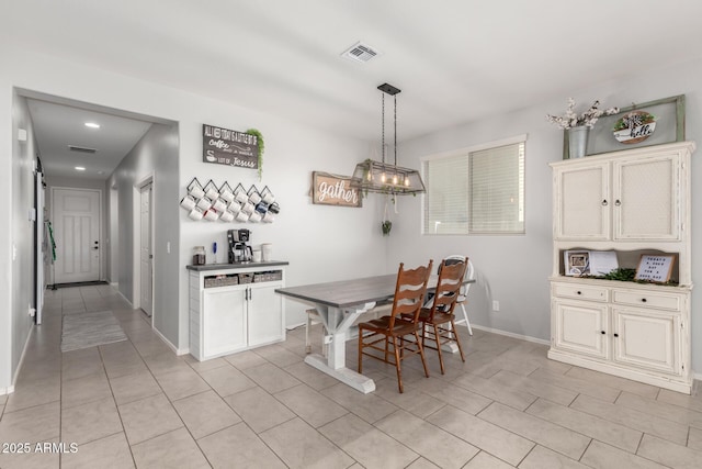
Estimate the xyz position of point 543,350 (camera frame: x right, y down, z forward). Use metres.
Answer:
(1.98, 1.20, 3.62)

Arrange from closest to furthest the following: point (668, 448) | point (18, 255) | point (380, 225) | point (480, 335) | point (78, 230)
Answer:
point (668, 448)
point (18, 255)
point (480, 335)
point (380, 225)
point (78, 230)

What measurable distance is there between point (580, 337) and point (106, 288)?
8.68 m

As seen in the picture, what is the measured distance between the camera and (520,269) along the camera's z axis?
13.3 feet

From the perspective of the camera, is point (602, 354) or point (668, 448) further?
point (602, 354)

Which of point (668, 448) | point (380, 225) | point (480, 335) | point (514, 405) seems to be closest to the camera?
point (668, 448)

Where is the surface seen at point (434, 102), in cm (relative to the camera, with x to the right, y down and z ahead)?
(92, -144, 384)

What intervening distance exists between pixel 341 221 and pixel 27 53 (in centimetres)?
355

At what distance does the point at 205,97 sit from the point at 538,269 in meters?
4.03

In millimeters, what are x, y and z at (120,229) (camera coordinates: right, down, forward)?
(-4560, -108, 6949)

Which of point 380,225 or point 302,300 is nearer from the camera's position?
point 302,300

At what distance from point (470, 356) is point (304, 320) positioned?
7.12 ft

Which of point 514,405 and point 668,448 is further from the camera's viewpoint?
point 514,405

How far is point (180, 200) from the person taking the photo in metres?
3.54

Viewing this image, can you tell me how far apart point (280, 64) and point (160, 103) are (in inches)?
51.6

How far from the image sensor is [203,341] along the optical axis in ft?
11.1

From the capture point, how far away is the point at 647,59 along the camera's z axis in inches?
116

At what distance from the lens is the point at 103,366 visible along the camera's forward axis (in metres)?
3.26

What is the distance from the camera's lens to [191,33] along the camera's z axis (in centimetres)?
250

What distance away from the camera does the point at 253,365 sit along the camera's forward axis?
328 centimetres

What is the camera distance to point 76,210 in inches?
328

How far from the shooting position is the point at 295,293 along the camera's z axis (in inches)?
114

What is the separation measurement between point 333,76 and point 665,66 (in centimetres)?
289
